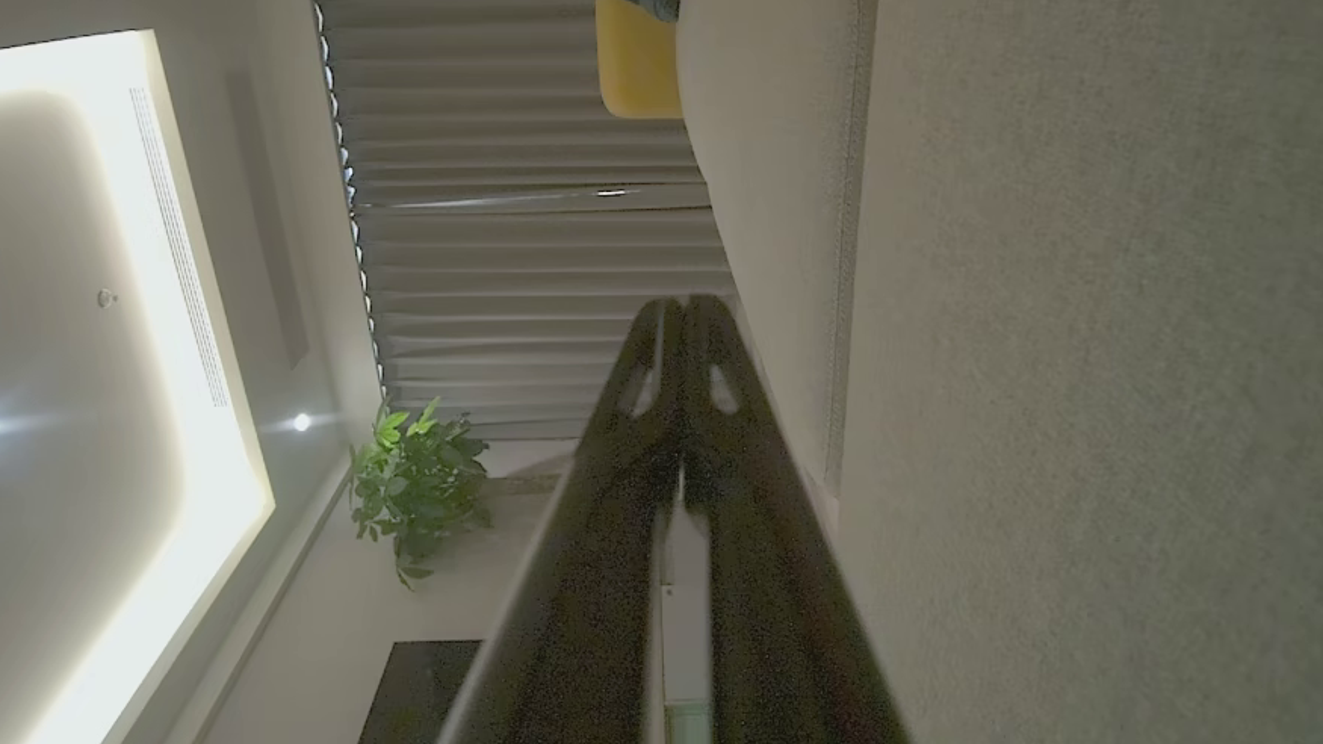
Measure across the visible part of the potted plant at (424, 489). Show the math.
True span ~ 68.6 cm
Opposite edges: (373, 427), (460, 534)
Span in the image = sqrt((460 - 373)**2 + (534 - 427)**2) = 138 px
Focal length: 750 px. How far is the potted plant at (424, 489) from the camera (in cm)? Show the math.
Depth = focal length * true span / span in the image = 750 * 68.6 / 138 = 372.8 cm
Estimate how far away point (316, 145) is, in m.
3.736
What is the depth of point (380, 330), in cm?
418.7
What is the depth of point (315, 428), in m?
4.134
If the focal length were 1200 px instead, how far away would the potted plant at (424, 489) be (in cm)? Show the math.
Depth = focal length * true span / span in the image = 1200 * 68.6 / 138 = 596.5 cm
